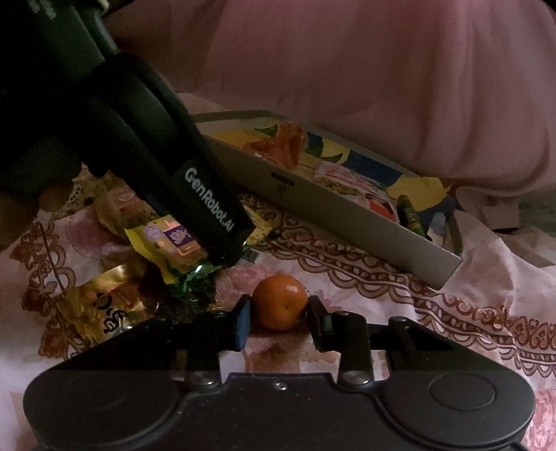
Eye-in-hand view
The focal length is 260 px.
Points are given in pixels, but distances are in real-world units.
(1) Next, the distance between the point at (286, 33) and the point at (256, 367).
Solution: Approximately 63.7 cm
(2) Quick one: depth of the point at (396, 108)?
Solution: Approximately 41.2 cm
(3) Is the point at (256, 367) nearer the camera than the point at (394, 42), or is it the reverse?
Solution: The point at (256, 367)
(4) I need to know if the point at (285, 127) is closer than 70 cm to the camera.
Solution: Yes
